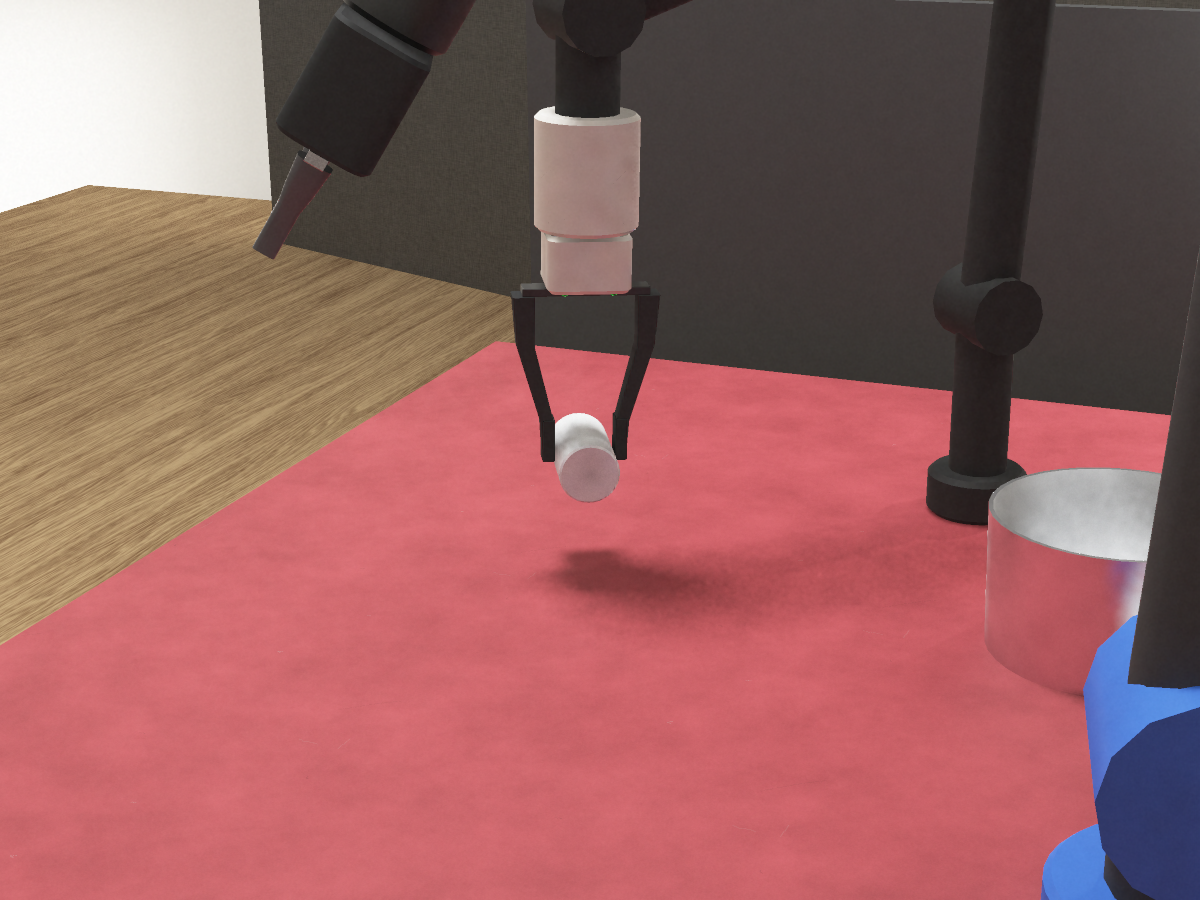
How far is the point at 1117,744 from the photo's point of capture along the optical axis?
0.880 m

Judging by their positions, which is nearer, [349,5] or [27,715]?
[349,5]

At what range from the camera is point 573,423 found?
140.6 centimetres

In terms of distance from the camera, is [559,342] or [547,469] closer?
[547,469]

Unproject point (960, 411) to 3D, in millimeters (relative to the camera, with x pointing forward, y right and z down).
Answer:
(1489, 275, -29)

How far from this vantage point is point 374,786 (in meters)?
1.121

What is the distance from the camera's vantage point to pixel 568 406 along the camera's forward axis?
178.1 cm

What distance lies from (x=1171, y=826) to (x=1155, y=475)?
487 millimetres

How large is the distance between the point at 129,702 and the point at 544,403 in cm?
35.3

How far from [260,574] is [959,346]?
1.801 ft

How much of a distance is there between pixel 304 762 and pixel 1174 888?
507mm

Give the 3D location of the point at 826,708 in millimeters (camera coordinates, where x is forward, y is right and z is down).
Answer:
(1209, 141, 160)

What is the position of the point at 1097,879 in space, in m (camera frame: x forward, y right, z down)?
(0.958, 0.244, 0.211)

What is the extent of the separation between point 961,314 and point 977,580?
203 mm

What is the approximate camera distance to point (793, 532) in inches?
58.50

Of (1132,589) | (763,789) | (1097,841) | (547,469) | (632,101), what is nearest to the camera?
(1097,841)

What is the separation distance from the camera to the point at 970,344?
1.467m

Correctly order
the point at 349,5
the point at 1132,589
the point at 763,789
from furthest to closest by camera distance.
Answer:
the point at 1132,589
the point at 763,789
the point at 349,5

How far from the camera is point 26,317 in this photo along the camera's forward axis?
5438mm

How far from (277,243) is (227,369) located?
4150mm

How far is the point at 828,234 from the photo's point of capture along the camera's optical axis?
193.6 cm

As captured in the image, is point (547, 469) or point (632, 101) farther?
point (632, 101)

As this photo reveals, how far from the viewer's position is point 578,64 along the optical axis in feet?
4.223
